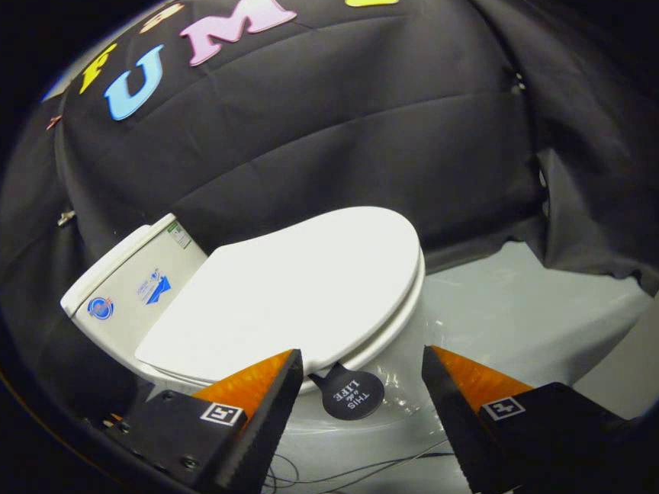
What depth would a depth sensor at the camera report for the point at 339,72?

Approx. 52.0 cm.

How far is the point at 335,148 from me, looking through this camera?

Approx. 64.4 cm.

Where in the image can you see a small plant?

Can't see any small plant.

Camera distance of the square black-and-white fiducial marker at 223,413?

Approx. 6.8 cm.

